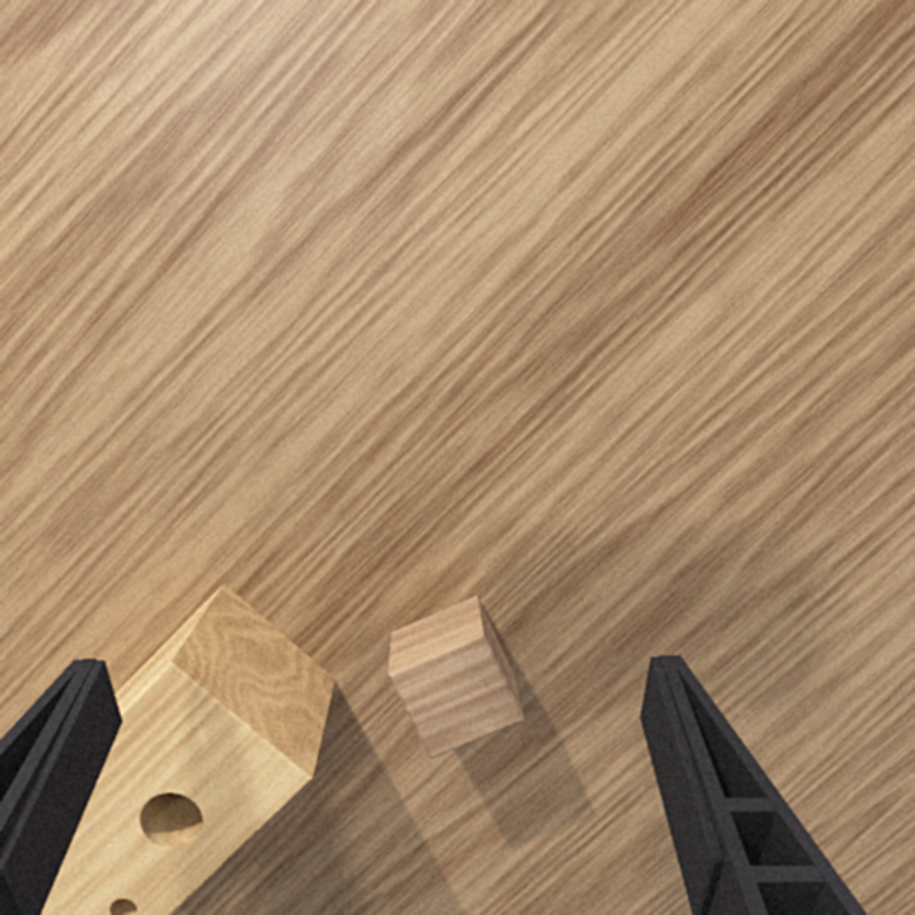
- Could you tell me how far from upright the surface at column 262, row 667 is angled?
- about 0°
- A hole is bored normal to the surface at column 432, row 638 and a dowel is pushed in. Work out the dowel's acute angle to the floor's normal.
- about 90°
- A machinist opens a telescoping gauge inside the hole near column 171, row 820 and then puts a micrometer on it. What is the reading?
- about 14mm
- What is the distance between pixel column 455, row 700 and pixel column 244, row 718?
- about 51mm
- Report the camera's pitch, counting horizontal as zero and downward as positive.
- about 78°
